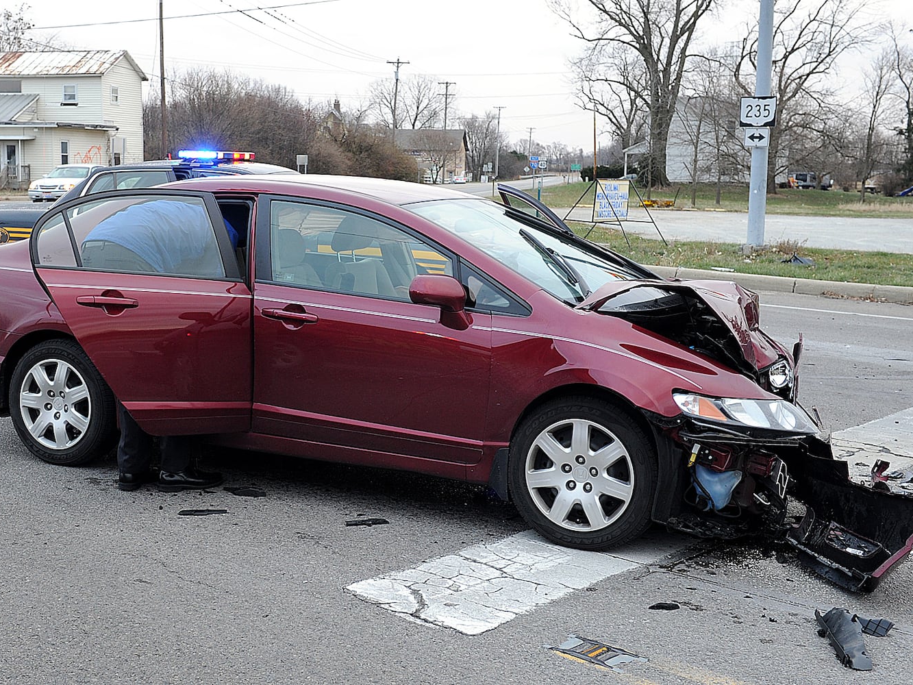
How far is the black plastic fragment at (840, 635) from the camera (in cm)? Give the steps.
Endpoints: (834, 607), (853, 669)
Real size ≈ 21.9 cm
Apparent size = √((853 − 834)² + (669 − 607)²) = 65 px
Focal length ≈ 1060 px
Distance = focal length × real size / apparent size = 1060 × 21.9 / 65 = 357.1 cm
